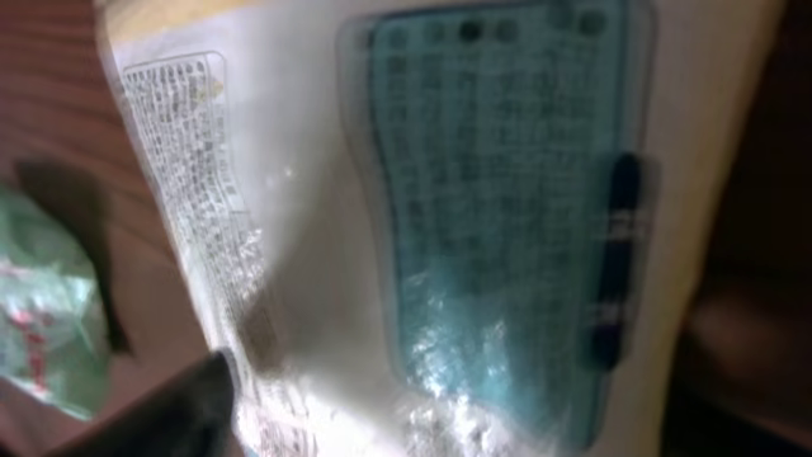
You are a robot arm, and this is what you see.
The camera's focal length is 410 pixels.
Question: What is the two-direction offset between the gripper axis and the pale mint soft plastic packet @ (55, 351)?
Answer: Left: 16.8 cm, then down: 6.5 cm

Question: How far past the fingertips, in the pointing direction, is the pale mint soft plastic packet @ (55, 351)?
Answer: 8.1 cm

